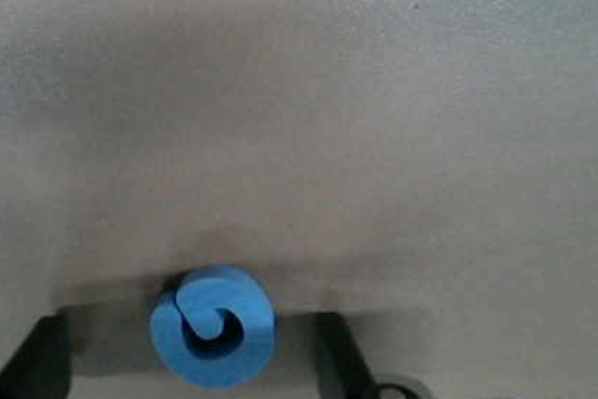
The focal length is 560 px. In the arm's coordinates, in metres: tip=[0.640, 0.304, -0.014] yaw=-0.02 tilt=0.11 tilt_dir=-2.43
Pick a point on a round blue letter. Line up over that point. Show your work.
Round blue letter: pixel (211, 325)
Where the gripper would land: (190, 335)
Gap right in the picture ≈ 0.009 m
Gap up in the picture ≈ 0.013 m
Picture right, in the arm's axes = (cos(yaw), sin(yaw)) = (cos(-0.02), sin(-0.02)) = (1.000, -0.020)
Picture up, in the arm's axes = (-sin(yaw), cos(yaw)) = (0.020, 1.000)
Move = gap right × picture right + gap up × picture up = 0.009 × (1.000, -0.020) + 0.013 × (0.020, 1.000) = (0.009, 0.013) m
Goal = tip + move = (0.640, 0.304) + (0.009, 0.013) = (0.649, 0.317) m
Distance to move = √(0.009² + 0.013²) = 0.016 m
Lined up before the move (within 0.02 m)? 0.016 < 0.02, so yes
